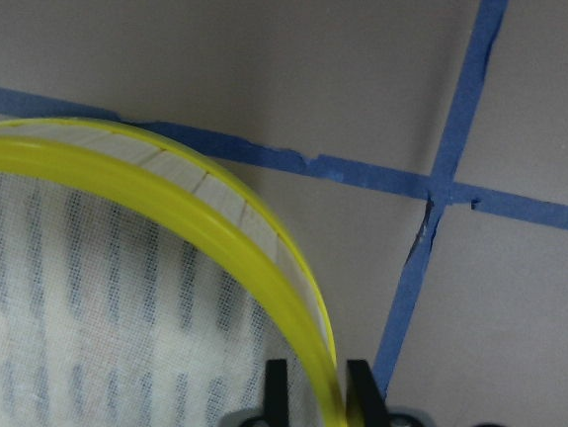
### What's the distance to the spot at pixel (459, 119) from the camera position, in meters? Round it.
0.18 m.

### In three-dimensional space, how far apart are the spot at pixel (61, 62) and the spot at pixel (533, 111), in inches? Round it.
7 in.

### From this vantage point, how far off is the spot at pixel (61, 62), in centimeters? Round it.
17 cm.

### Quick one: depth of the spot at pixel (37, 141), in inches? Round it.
5 in.

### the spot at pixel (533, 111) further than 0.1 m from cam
Yes.

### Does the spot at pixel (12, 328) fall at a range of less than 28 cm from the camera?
Yes.

